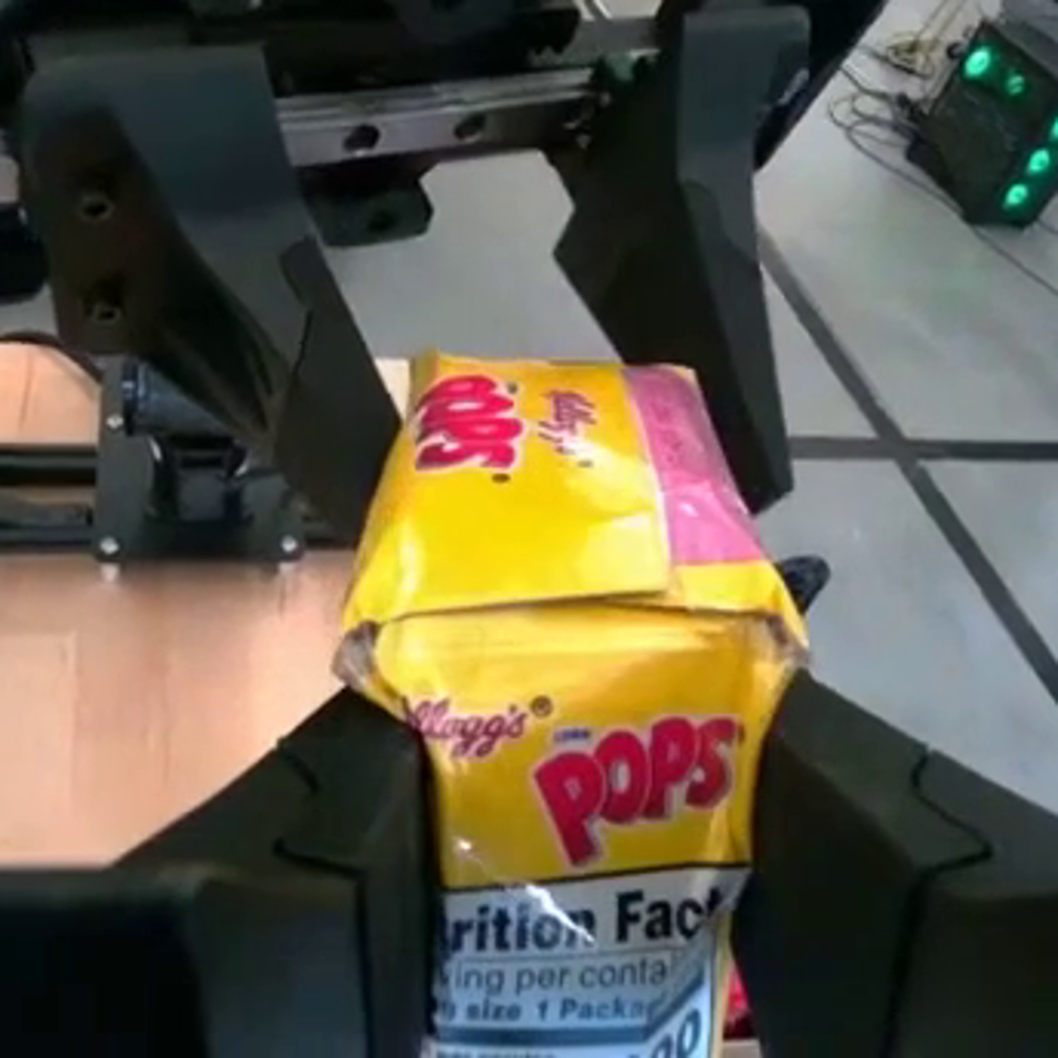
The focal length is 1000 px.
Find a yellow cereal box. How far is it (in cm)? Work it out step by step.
Pixel: (573, 625)
Endpoints: (383, 702), (767, 723)
Apparent size = √((767 − 383)² + (723 − 702)²) = 385 px
Actual size ≈ 3.2 cm
Distance = focal length × actual size ÷ apparent size = 1000 × 3.2 ÷ 385 = 8.3 cm
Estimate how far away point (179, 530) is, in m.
0.614
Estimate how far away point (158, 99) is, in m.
0.125
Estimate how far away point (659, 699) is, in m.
0.081
